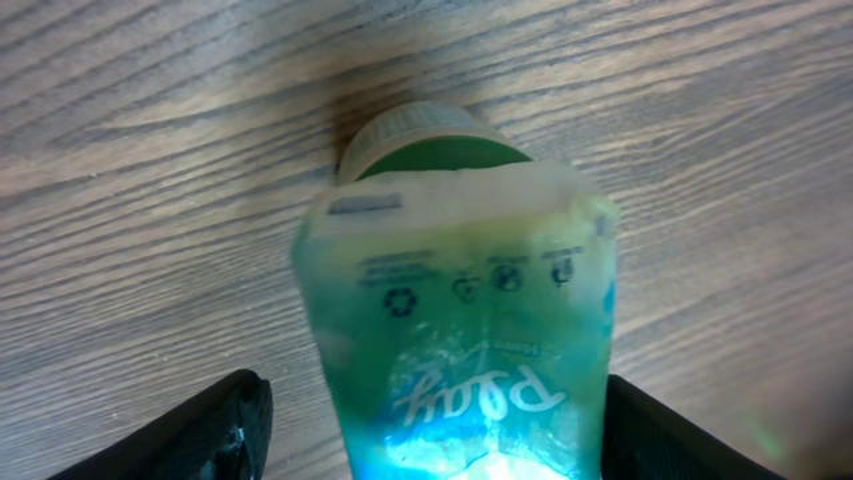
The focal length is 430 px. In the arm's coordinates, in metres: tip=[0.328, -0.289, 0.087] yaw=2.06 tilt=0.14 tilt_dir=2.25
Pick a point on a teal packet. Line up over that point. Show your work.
Teal packet: at (455, 260)
Where the gripper would land: (396, 228)
Gap right in the image ≈ 0.003 m
Gap up in the image ≈ 0.042 m (as if seen from straight overhead; perspective puts the point's pixel below the landing spot)
Image right, in the arm's axes = (cos(yaw), sin(yaw)) = (cos(2.06), sin(2.06)) = (-0.470, 0.883)
Image up, in the arm's axes = (-sin(yaw), cos(yaw)) = (-0.883, -0.470)
Move = gap right × image right + gap up × image up = 0.003 × (-0.470, 0.883) + 0.042 × (-0.883, -0.470) = (-0.038, -0.017) m
New position = tip + move = (0.328, -0.289) + (-0.038, -0.017) = (0.290, -0.306) m
Length of the move = √((-0.038)² + (-0.017)²) = 0.042 m
Lined up before the move (within 0.02 m)? 0.042 ≥ 0.02, so no
